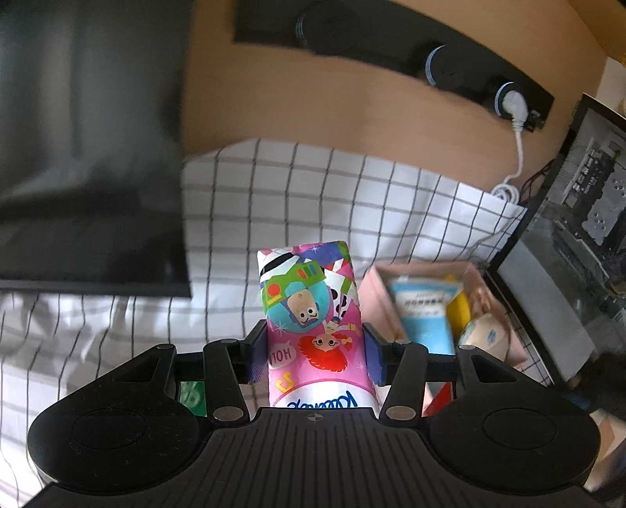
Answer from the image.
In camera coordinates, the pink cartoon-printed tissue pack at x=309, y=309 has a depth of 14.3 cm.
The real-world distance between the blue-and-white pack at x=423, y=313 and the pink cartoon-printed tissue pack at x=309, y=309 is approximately 21.6 cm.
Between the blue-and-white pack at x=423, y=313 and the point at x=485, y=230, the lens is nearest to the blue-and-white pack at x=423, y=313.
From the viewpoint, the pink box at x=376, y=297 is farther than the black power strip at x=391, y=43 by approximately 11.9 cm.
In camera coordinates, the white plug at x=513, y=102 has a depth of 26.5 cm.
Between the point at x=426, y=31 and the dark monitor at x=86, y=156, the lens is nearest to the dark monitor at x=86, y=156.
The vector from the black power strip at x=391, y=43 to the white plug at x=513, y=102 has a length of 17.3 cm.
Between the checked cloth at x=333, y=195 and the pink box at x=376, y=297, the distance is 14.6 cm.
